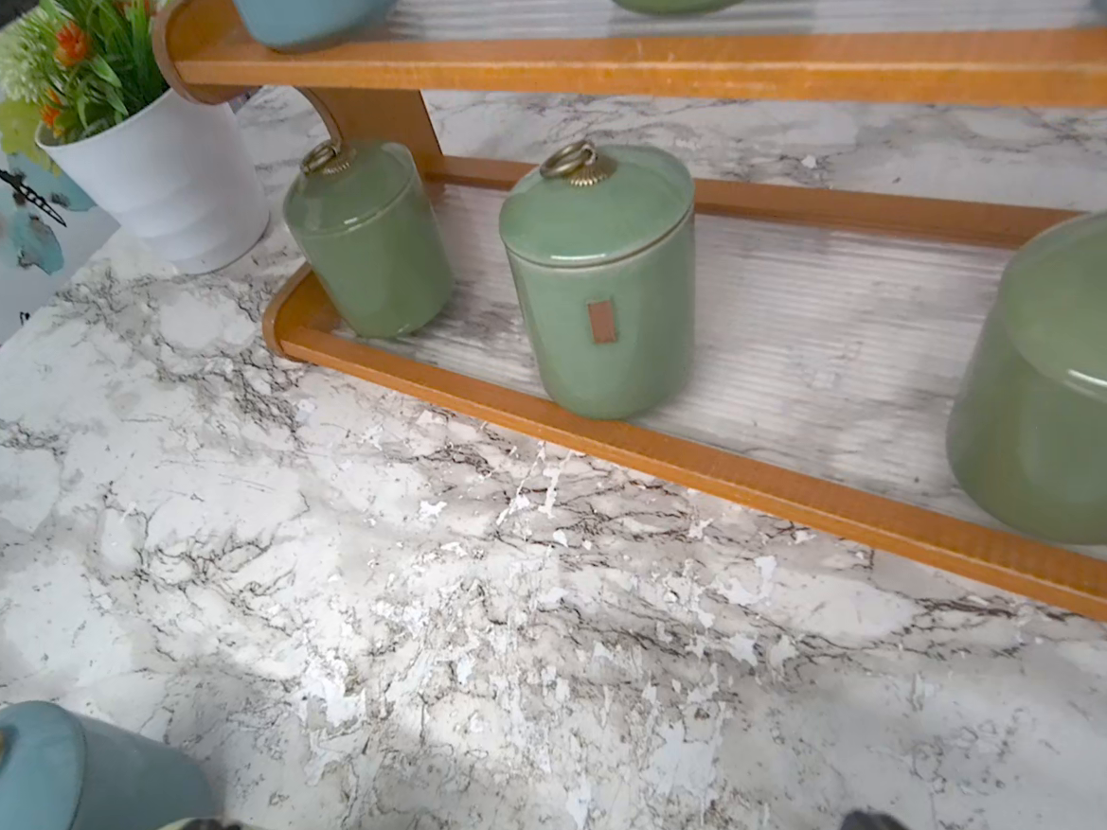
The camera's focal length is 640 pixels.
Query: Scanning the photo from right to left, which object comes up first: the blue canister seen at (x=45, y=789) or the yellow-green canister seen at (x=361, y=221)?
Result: The yellow-green canister.
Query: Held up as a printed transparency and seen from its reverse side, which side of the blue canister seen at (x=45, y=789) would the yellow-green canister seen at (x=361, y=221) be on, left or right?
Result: Left.
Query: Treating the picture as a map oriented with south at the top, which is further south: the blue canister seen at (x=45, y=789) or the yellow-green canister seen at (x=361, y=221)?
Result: The yellow-green canister.
